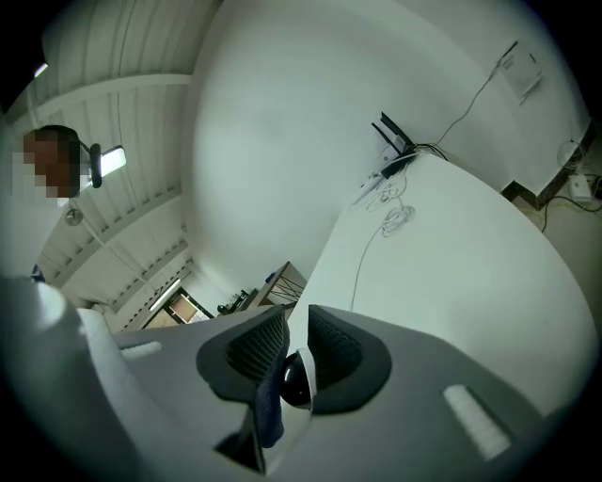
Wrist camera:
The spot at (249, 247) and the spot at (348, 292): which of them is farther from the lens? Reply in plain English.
The spot at (249, 247) is deeper.

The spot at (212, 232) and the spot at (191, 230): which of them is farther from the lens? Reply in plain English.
The spot at (191, 230) is deeper.

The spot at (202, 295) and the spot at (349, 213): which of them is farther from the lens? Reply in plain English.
The spot at (202, 295) is deeper.

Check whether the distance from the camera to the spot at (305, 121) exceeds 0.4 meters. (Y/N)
Y

